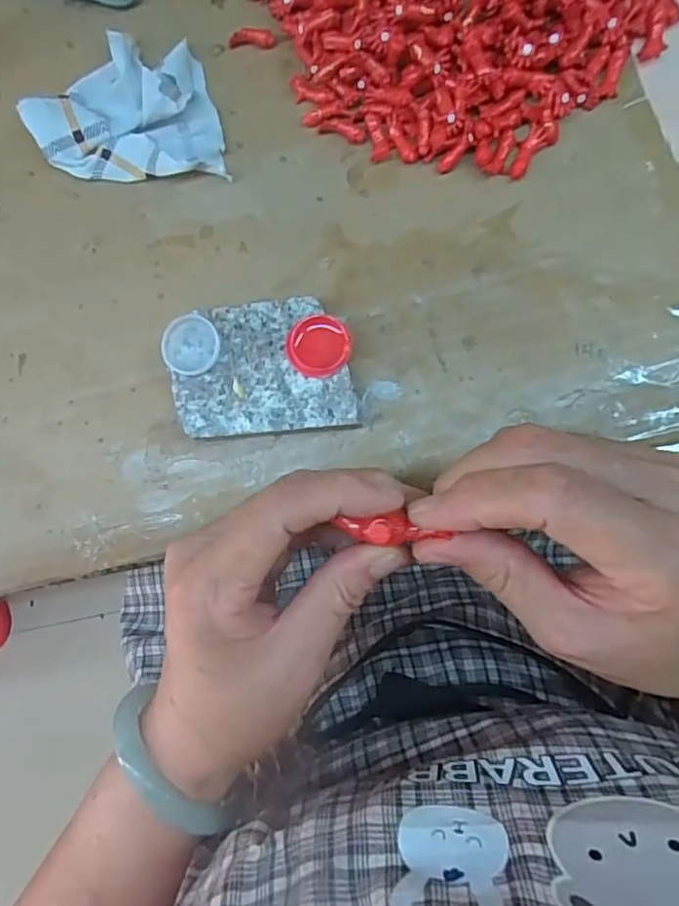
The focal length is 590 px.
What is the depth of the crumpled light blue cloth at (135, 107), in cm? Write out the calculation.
Opposite edges: (15, 107), (215, 107)
Actual span ≈ 10.1 cm
Apparent span = 215 - 15 = 200 px
Depth = focal length × actual span / apparent span = 590 × 10.1 / 200 = 29.8 cm
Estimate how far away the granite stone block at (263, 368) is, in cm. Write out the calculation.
Opposite edges: (170, 368), (349, 368)
Actual span ≈ 8.5 cm
Apparent span = 349 - 170 = 179 px
Depth = focal length × actual span / apparent span = 590 × 8.5 / 179 = 28.0 cm
